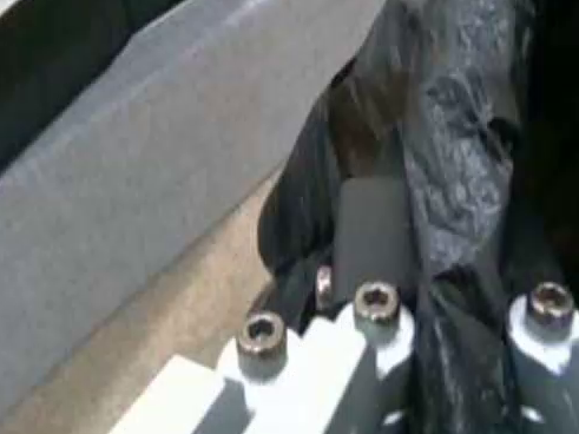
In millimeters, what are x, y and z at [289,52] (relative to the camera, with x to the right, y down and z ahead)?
(2, -129, 599)

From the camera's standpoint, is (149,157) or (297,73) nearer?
(149,157)

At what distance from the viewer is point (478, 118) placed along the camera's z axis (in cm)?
10.8

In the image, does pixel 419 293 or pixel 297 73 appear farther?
pixel 297 73

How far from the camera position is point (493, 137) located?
0.348 ft

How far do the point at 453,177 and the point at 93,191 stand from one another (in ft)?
1.458

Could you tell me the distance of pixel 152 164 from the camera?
0.537m

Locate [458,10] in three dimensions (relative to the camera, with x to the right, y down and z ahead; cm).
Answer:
(3.6, -3.3, 11.7)

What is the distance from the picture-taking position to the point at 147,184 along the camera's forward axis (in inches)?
21.45

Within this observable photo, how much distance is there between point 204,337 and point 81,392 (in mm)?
111

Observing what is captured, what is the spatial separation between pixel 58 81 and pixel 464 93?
0.405 meters

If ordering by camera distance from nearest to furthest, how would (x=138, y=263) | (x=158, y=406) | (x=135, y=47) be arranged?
(x=158, y=406) → (x=135, y=47) → (x=138, y=263)

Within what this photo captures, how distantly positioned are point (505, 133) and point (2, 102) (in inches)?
15.52

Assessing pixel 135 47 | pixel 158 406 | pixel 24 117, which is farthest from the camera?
pixel 135 47

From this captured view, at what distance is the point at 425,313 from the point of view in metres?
0.098

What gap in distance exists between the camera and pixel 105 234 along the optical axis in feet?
1.756

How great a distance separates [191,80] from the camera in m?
0.529

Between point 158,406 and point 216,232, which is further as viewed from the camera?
point 216,232

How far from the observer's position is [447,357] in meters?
0.093

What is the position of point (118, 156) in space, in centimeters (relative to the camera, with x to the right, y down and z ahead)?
(-14.1, -3.9, 50.7)

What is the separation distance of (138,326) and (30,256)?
12.5cm

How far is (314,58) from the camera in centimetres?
62.9

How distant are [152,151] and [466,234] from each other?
1.504ft
